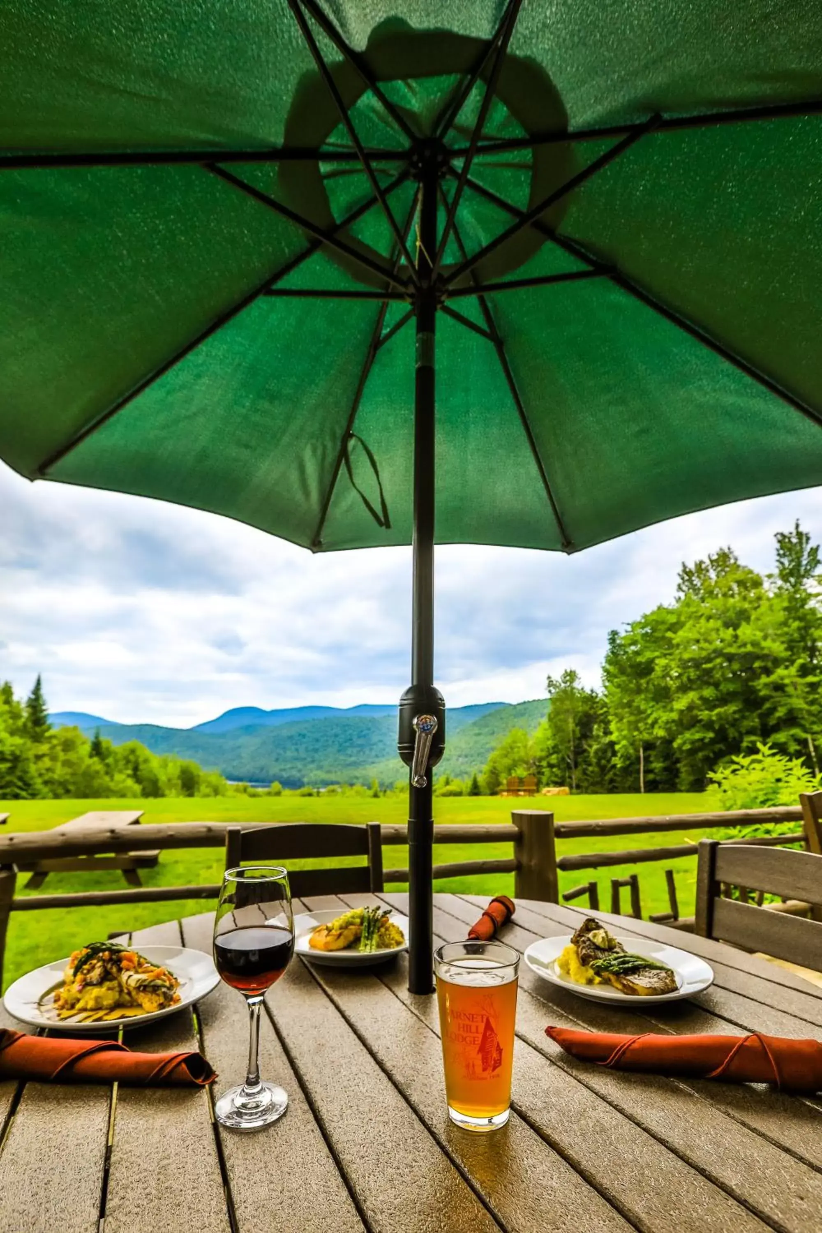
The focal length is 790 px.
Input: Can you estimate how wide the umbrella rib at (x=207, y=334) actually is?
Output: 16 mm
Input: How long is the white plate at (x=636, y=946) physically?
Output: 249 mm
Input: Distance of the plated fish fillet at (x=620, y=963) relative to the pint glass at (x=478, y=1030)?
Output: 355 mm
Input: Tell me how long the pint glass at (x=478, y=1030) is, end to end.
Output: 168 mm
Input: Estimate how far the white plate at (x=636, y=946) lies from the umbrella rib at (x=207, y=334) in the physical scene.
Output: 1295 mm
